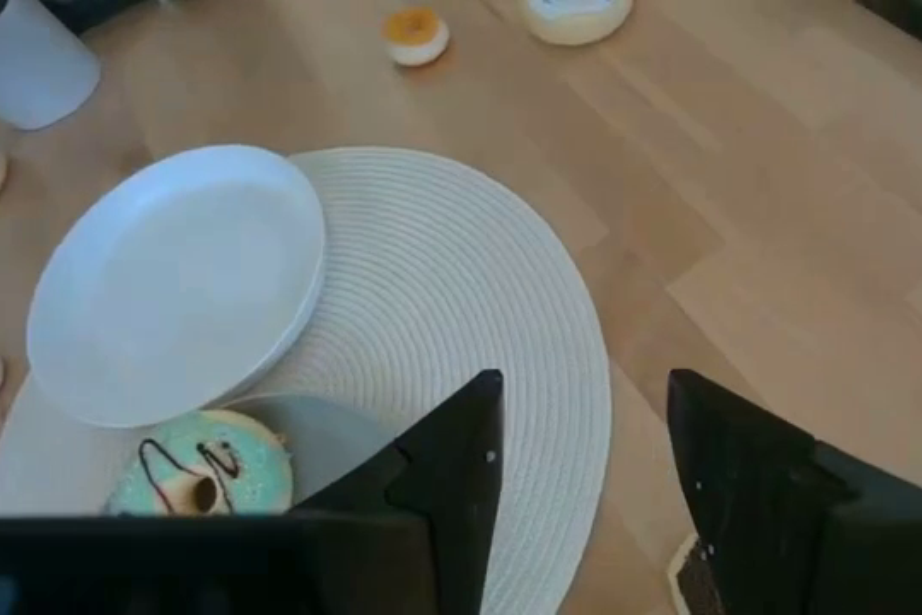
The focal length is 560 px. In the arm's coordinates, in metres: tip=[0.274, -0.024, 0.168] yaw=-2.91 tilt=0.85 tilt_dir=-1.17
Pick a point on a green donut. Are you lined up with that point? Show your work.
Green donut: at (200, 474)
Going straight down, the gripper lands at: (632, 513)
Gap right in the picture ≈ -0.205 m
Gap up in the picture ≈ 0.014 m
Picture right, in the arm's axes = (cos(yaw), sin(yaw)) = (cos(-2.91), sin(-2.91)) = (-0.973, -0.230)
Picture up, in the arm's axes = (-sin(yaw), cos(yaw)) = (0.230, -0.973)
Move = gap right × picture right + gap up × picture up = -0.205 × (-0.973, -0.230) + 0.014 × (0.230, -0.973) = (0.203, 0.034) m
Target = tip + move = (0.274, -0.024) + (0.203, 0.034) = (0.477, 0.010) m
Length of the move = √(0.203² + 0.034²) = 0.206 m
Lined up (within 0.02 m)? 0.206 ≥ 0.02, so no
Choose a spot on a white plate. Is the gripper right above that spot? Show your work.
White plate: at (180, 281)
Going straight down, the gripper lands at: (632, 513)
Gap right in the picture ≈ -0.286 m
Gap up in the picture ≈ 0.147 m
Picture right, in the arm's axes = (cos(yaw), sin(yaw)) = (cos(-2.91), sin(-2.91)) = (-0.973, -0.230)
Picture up, in the arm's axes = (-sin(yaw), cos(yaw)) = (0.230, -0.973)
Move = gap right × picture right + gap up × picture up = -0.286 × (-0.973, -0.230) + 0.147 × (0.230, -0.973) = (0.312, -0.077) m
Target = tip + move = (0.274, -0.024) + (0.312, -0.077) = (0.586, -0.101) m
Length of the move = √(0.312² + (-0.077)²) = 0.321 m
Lined up (within 0.02 m)? 0.321 ≥ 0.02, so no
